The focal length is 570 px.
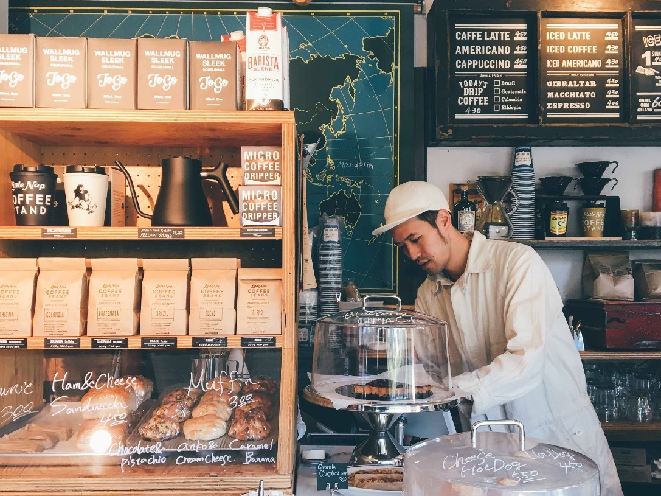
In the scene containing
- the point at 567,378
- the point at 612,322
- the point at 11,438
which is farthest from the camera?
the point at 612,322

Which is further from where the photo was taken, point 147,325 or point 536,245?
point 536,245

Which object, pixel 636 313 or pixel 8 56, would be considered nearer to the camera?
pixel 8 56

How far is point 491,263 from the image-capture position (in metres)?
2.35

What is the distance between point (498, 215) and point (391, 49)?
110 cm

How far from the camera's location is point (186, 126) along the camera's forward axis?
6.49 feet

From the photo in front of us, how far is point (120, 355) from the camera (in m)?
2.03

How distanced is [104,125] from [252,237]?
654mm

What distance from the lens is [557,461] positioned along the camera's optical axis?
1154 mm

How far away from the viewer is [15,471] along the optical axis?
67.0 inches

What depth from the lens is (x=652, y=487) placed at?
3058 mm

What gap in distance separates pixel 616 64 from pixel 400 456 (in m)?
2.52

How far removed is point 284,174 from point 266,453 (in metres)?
0.90

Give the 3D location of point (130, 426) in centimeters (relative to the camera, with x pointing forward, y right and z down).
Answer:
(186, -66, 59)

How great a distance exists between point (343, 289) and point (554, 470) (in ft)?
6.19

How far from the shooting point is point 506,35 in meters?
3.15

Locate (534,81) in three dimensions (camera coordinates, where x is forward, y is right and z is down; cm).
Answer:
(313, 111, -90)

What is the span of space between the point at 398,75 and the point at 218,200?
56.9 inches

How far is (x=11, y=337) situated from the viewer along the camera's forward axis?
6.18 ft

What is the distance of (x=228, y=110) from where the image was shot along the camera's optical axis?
1922 millimetres

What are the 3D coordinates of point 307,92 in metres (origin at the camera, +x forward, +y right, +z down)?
(3.21, -0.13, -0.86)

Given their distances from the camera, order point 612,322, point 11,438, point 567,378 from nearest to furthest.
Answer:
point 11,438, point 567,378, point 612,322
